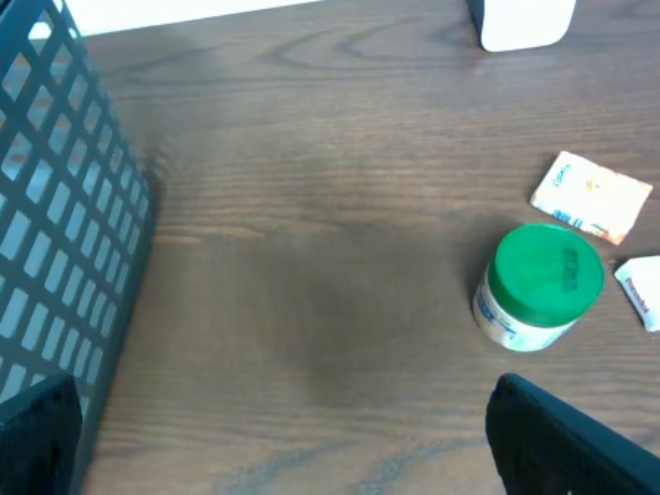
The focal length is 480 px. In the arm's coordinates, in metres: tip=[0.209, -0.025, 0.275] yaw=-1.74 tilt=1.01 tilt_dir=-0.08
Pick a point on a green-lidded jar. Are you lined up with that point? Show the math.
Green-lidded jar: pixel (539, 288)
Where the gripper would land, going straight down: (337, 489)
Gap right in the image ~ 0.138 m
Gap up in the image ~ 0.108 m
Image right, in the arm's axes = (cos(yaw), sin(yaw)) = (cos(-1.74), sin(-1.74)) = (-0.168, -0.986)
Image up, in the arm's axes = (-sin(yaw), cos(yaw)) = (0.986, -0.168)
Move = gap right * image right + gap up * image up = 0.138 * (-0.168, -0.986) + 0.108 * (0.986, -0.168) = (0.083, -0.154) m
Goal = tip + move = (0.209, -0.025) + (0.083, -0.154) = (0.292, -0.179) m
Distance to move = sqrt(0.083**2 + (-0.154)**2) = 0.175 m
Lined up (within 0.02 m)? 0.175 >= 0.02, so no
